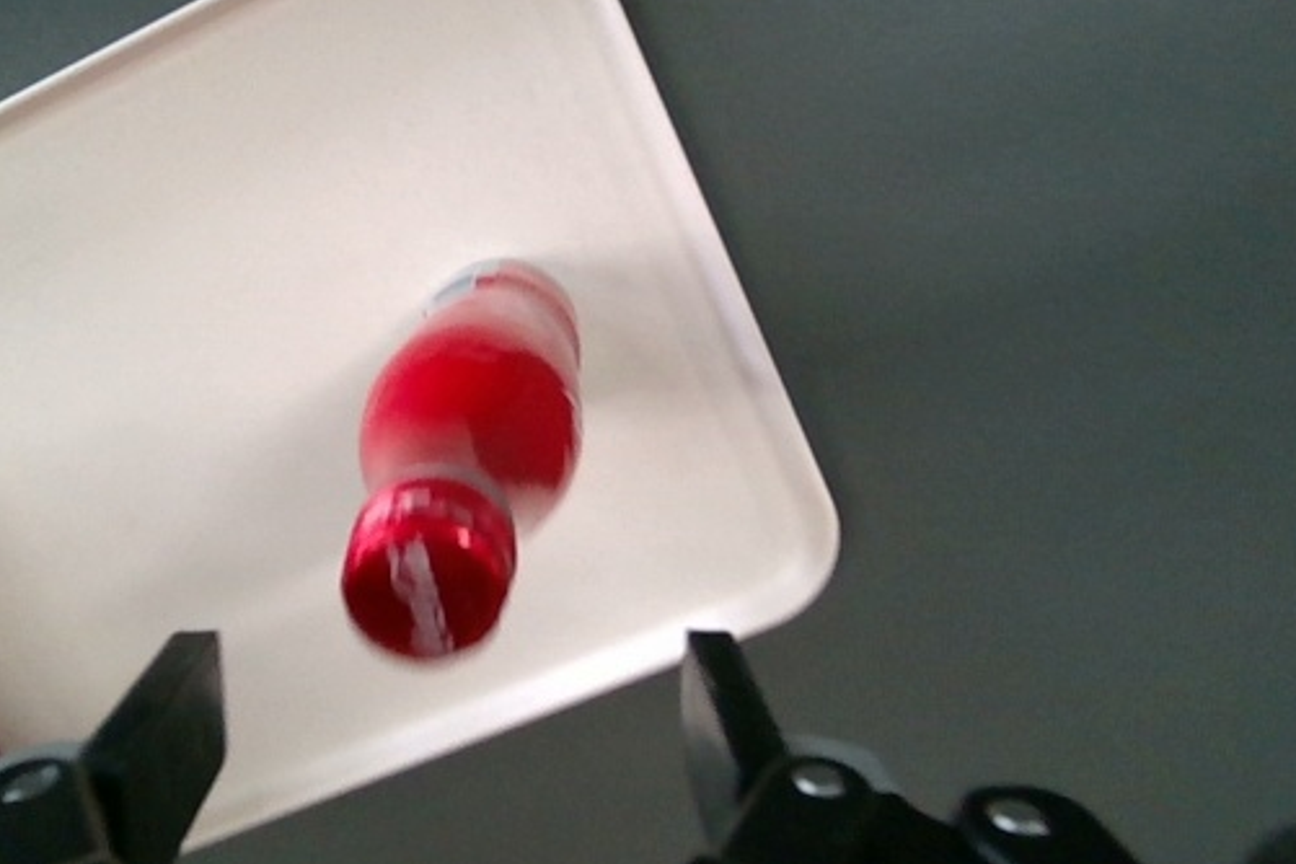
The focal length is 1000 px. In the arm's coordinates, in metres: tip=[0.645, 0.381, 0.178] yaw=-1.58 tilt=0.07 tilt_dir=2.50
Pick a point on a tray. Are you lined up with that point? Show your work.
Tray: at (81, 337)
Spot straight below the gripper: (443, 653)
Gap right in the image ≈ -0.139 m
Gap up in the image ≈ 0.019 m
Image right, in the arm's axes = (cos(yaw), sin(yaw)) = (cos(-1.58), sin(-1.58)) = (-0.009, -1.000)
Image up, in the arm's axes = (-sin(yaw), cos(yaw)) = (1.000, -0.009)
Move = gap right × image right + gap up × image up = -0.139 × (-0.009, -1.000) + 0.019 × (1.000, -0.009) = (0.020, 0.139) m
New position = tip + move = (0.645, 0.381) + (0.020, 0.139) = (0.665, 0.520) m
Distance to move = √(0.020² + 0.139²) = 0.140 m
Lined up (within 0.02 m)? 0.140 ≥ 0.02, so no
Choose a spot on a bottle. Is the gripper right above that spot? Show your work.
Bottle: at (472, 412)
Spot straight below the gripper: (443, 653)
Gap right in the image ≈ 0.002 m
Gap up in the image ≈ 0.027 m
Image right, in the arm's axes = (cos(yaw), sin(yaw)) = (cos(-1.58), sin(-1.58)) = (-0.009, -1.000)
Image up, in the arm's axes = (-sin(yaw), cos(yaw)) = (1.000, -0.009)
Move = gap right × image right + gap up × image up = 0.002 × (-0.009, -1.000) + 0.027 × (1.000, -0.009) = (0.027, -0.002) m
New position = tip + move = (0.645, 0.381) + (0.027, -0.002) = (0.672, 0.379) m
Distance to move = √(0.027² + (-0.002)²) = 0.027 m
Lined up (within 0.02 m)? 0.027 ≥ 0.02, so no
